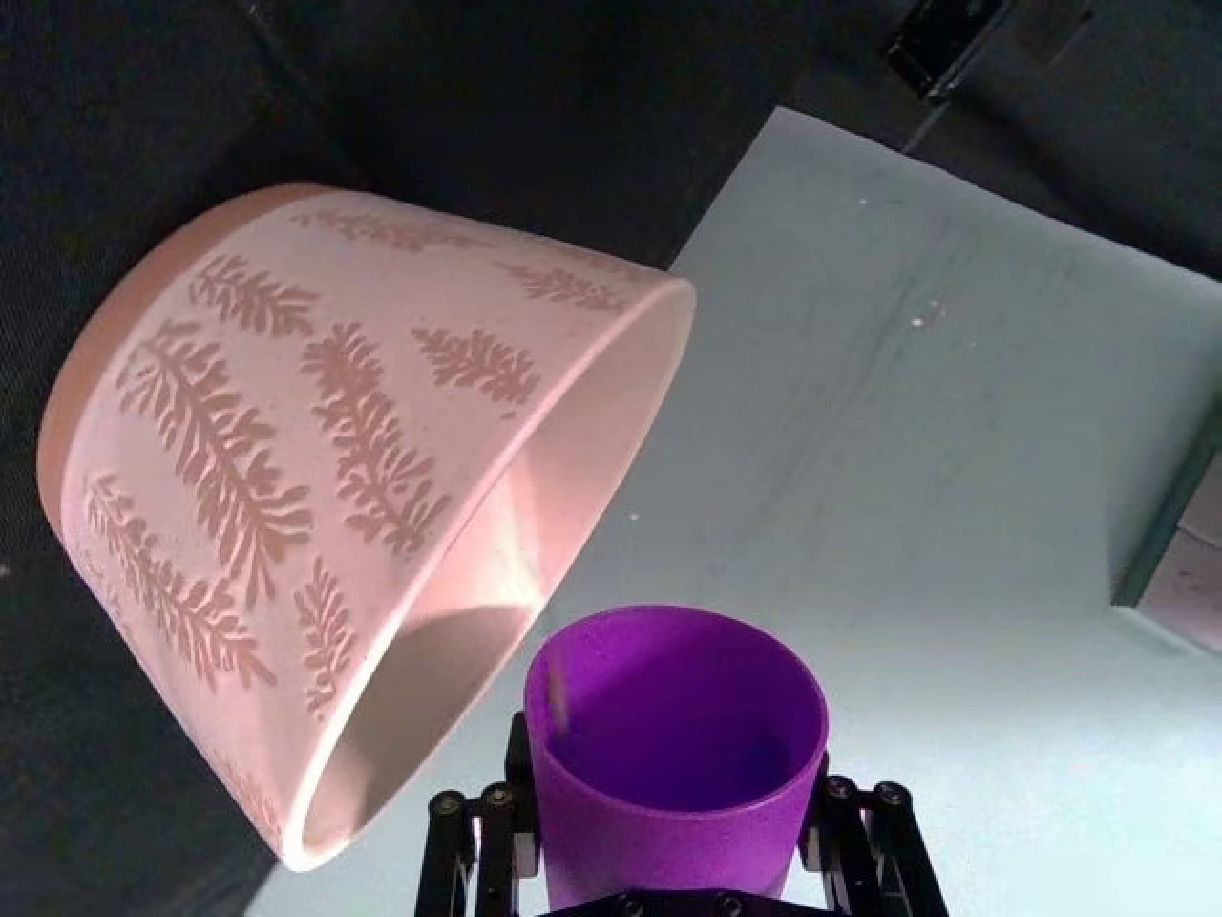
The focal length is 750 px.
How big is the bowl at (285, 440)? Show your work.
Real size: about 9.9 cm
Opposite edges: (164, 700), (473, 222)
Apparent size = sqrt((473 - 164)^2 + (700 - 222)^2) = 569 px
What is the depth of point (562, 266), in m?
0.128
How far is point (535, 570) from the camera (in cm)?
22.3
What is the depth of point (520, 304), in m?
0.116
